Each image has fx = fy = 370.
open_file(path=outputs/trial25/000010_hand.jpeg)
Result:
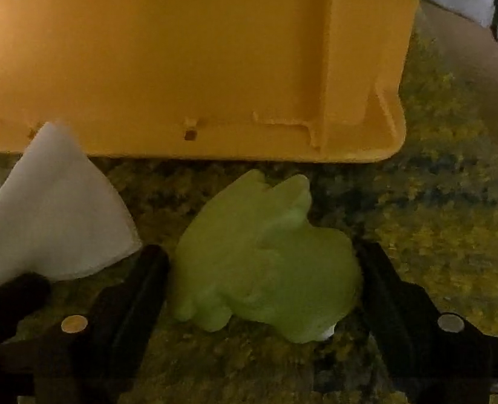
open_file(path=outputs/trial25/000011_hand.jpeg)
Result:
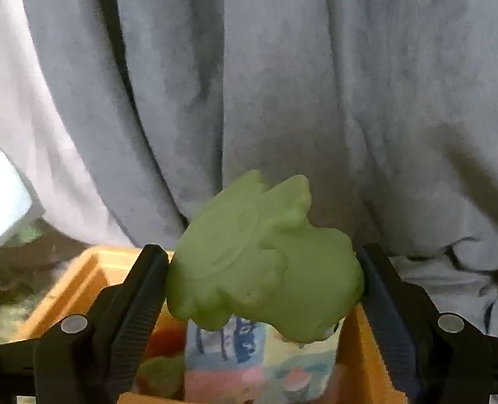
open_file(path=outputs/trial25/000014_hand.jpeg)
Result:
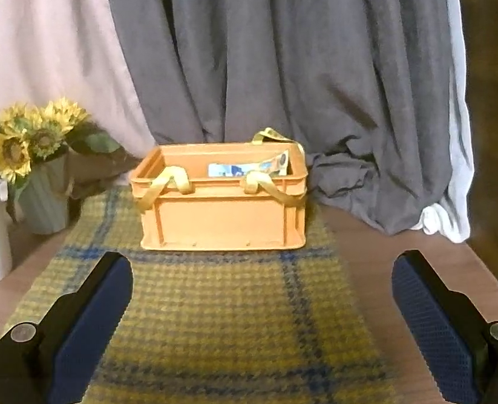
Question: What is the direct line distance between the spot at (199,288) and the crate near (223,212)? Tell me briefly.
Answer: 13.4 cm or so.

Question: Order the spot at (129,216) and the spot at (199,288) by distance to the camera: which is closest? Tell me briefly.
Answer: That would be the spot at (199,288).

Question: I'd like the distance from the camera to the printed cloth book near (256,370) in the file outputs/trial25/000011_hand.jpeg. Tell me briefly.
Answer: Approximately 31.6 cm.

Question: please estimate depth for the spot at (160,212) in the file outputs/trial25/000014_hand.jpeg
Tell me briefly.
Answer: Estimated at 62.1 cm.

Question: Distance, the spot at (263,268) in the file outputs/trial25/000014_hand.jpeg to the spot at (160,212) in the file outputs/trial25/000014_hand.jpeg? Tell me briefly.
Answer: My estimate is 19.5 cm.

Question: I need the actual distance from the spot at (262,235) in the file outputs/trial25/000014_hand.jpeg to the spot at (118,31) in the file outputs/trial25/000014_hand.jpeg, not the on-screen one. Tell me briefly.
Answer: Just about 51.5 cm.

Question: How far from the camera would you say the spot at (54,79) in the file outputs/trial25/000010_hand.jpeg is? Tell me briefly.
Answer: I'd estimate 14.9 cm.

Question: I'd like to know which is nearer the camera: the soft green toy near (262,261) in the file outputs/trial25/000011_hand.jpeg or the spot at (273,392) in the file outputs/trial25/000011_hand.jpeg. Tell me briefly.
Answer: The soft green toy near (262,261) in the file outputs/trial25/000011_hand.jpeg sits closer.

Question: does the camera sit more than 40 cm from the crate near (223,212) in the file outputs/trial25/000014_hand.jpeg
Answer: Yes

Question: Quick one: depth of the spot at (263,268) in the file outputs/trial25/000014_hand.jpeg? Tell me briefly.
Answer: Somewhere near 59.9 cm.

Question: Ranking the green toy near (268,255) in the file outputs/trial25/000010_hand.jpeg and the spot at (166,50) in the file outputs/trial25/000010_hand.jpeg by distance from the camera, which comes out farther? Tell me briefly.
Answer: Probably the spot at (166,50) in the file outputs/trial25/000010_hand.jpeg.

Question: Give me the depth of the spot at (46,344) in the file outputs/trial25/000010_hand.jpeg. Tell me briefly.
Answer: About 7.0 cm from the camera.

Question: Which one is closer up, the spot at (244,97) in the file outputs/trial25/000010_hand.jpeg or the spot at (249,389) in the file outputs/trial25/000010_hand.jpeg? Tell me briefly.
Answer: The spot at (249,389) in the file outputs/trial25/000010_hand.jpeg, by the look of it.

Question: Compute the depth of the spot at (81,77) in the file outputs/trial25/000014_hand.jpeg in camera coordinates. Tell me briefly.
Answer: Around 71.5 cm.

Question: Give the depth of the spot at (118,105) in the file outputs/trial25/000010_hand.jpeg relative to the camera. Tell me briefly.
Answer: Its depth is about 16.2 cm.

